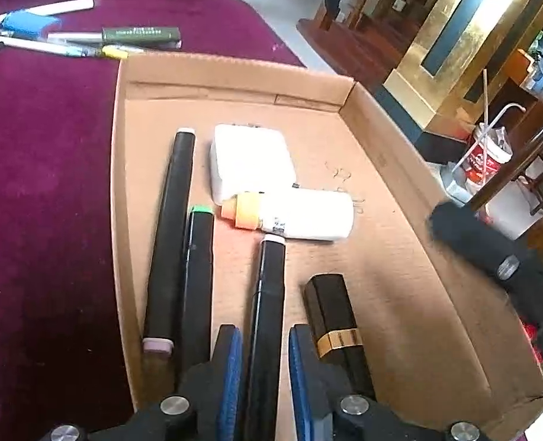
| depth at the black marker at 267,325 | 158 mm |
| depth at pixel 195,141 | 229 mm |
| depth at the cardboard tray at 406,231 | 254 mm |
| depth at pixel 270,118 | 293 mm |
| depth at pixel 479,145 | 1943 mm |
| depth at pixel 225,340 | 108 mm |
| pixel 32,300 z-depth | 142 mm |
| range to pixel 53,341 | 135 mm |
